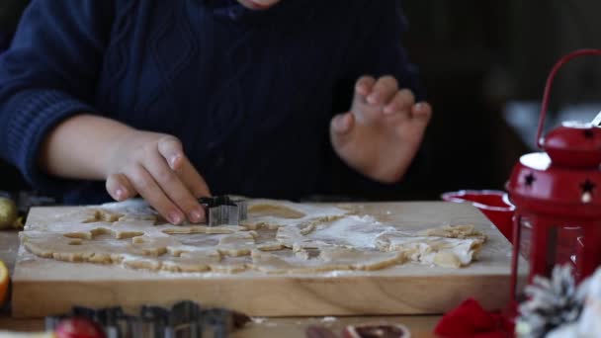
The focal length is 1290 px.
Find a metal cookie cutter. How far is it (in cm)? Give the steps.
Location: (223, 211)
Endpoints: (199, 202), (246, 212)
Apparent size = sqrt((246 - 199)^2 + (212 - 202)^2) = 48 px
Real size: about 3.9 cm
Distance from the camera = focal length * real size / apparent size = 1290 * 3.9 / 48 = 104.8 cm
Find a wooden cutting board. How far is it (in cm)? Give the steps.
Location: (281, 289)
Endpoints: (16, 293), (510, 265)
Apparent size = sqrt((510 - 16)^2 + (293 - 265)^2) = 495 px
Real size: about 34.8 cm
Distance from the camera = focal length * real size / apparent size = 1290 * 34.8 / 495 = 90.7 cm
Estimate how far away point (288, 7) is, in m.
1.25
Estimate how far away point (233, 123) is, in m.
1.27
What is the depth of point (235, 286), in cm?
90.3
